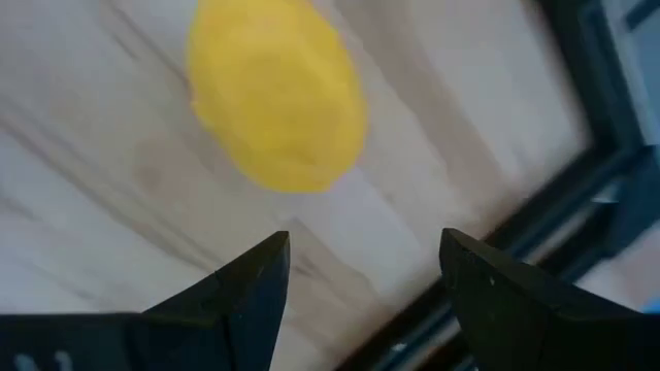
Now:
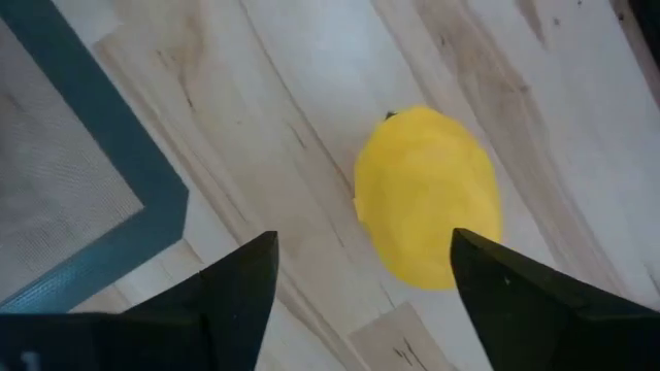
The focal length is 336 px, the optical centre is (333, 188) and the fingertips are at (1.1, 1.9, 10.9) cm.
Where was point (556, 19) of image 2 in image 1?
out of view
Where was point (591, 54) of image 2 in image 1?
out of view
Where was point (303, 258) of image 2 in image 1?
[160, 187]
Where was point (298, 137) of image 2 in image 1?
[117, 37]
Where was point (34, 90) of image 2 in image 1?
out of view
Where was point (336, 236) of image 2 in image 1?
[192, 155]
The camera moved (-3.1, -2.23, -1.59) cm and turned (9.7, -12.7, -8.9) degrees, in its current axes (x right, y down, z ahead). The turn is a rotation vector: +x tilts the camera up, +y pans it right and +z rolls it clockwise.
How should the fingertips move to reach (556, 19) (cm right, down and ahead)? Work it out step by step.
Same point in image 1: out of view, so can't triangulate
Depth ≈ 17.9 cm
Right of the camera ≈ 12.0 cm
Down from the camera ≈ -9.2 cm
From the fingertips = (right, down, depth) - fingertips = (12.0, -9.2, 17.9) - (1.1, 1.9, 10.9) = (10.9, -11.1, 7.0) cm
Between the fingers? no
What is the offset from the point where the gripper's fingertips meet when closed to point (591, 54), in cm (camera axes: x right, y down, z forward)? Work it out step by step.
Same point in image 1: out of view, so can't triangulate
Depth ≈ 18.3 cm
Right of the camera ≈ 14.2 cm
Down from the camera ≈ -7.4 cm
From the fingertips = (right, down, depth) - fingertips = (14.2, -7.4, 18.3) - (1.1, 1.9, 10.9) = (13.1, -9.3, 7.4) cm
Between the fingers? no
